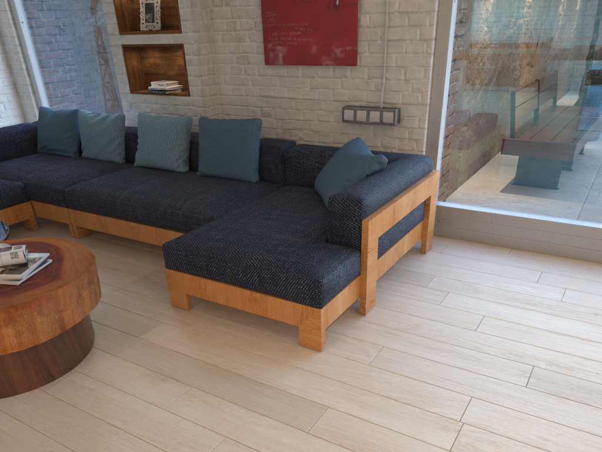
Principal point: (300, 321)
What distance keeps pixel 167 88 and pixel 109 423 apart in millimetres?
3067

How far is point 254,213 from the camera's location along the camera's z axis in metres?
3.02

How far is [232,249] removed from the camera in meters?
2.61

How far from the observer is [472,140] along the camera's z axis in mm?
3379

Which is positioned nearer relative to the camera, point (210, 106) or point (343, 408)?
point (343, 408)

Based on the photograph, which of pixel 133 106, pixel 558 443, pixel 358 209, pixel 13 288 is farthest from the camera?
pixel 133 106

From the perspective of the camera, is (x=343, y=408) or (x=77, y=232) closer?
(x=343, y=408)

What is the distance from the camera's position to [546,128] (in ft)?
10.2

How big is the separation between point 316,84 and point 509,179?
150cm

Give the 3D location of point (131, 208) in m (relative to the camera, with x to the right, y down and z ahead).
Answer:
(-1.13, -0.75, 3.43)

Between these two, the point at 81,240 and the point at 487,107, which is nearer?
the point at 487,107

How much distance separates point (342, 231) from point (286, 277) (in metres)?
0.42

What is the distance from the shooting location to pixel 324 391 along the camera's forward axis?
2.24m

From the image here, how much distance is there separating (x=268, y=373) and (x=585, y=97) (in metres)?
2.42

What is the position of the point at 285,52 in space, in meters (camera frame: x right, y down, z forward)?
(-0.11, -1.91, 3.64)

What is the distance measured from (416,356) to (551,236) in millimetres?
1572

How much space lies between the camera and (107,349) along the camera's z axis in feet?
8.50

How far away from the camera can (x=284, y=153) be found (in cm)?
355

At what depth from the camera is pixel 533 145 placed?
3.20 m

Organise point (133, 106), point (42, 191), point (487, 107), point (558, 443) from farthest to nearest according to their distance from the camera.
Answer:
1. point (133, 106)
2. point (42, 191)
3. point (487, 107)
4. point (558, 443)

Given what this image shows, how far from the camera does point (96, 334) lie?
272cm

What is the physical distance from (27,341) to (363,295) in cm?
160

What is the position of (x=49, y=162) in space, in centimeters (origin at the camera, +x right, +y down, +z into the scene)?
(-214, -136, 436)
